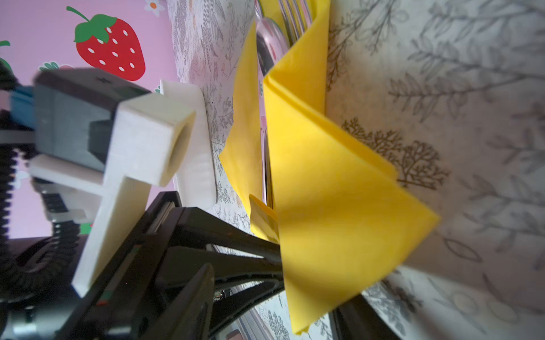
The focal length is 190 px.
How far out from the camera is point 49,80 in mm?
62

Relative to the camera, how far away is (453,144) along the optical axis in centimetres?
6.1

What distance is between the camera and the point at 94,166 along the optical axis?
7.2 cm

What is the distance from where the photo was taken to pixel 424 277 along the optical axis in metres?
0.074

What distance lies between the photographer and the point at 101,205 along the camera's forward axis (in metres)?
0.076

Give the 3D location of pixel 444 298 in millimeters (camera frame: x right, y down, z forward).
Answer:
(64, 45, 69)

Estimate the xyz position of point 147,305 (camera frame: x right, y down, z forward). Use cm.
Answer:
(-5.5, 5.9, 8.6)

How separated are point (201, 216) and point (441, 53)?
0.139m

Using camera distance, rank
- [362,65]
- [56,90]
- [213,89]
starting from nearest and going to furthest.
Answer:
[56,90], [362,65], [213,89]

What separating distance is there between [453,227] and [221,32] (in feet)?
0.859

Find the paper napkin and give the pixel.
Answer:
(339, 206)

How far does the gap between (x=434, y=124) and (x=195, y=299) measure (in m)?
0.104

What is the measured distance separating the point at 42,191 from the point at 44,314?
5.8 centimetres

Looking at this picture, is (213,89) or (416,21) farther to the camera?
(213,89)

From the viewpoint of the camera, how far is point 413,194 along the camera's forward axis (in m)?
0.074

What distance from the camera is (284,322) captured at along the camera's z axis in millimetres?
188

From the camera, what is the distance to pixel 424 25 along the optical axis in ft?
0.209

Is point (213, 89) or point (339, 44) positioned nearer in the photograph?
point (339, 44)
